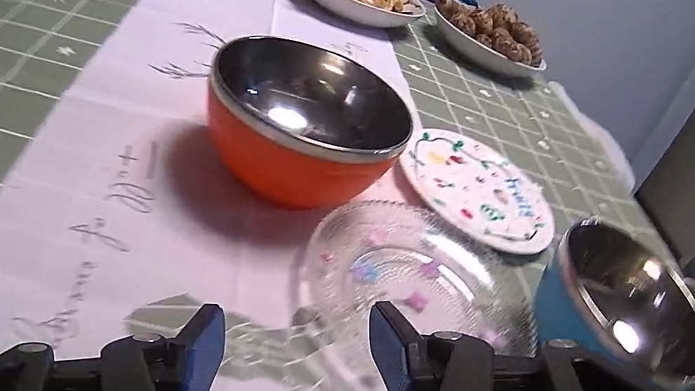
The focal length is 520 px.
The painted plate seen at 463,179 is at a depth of 0.414 m.
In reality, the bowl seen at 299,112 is 0.108 m wide.
